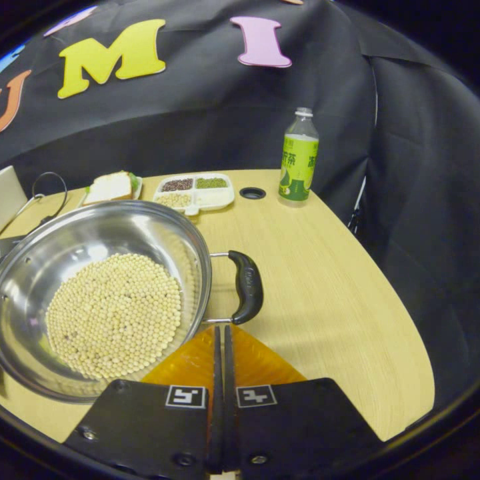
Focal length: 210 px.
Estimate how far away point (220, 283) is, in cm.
25.8
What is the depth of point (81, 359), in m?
0.16
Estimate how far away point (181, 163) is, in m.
0.64
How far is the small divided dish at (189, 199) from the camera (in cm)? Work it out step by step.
Actual size ≈ 16.5 cm
Opposite edges: (152, 198), (233, 190)
Apparent size = √((233 - 152)² + (198 - 190)²) = 81 px
Distance from the camera = focal length × actual size / apparent size = 210 × 16.5 / 81 = 42.8 cm
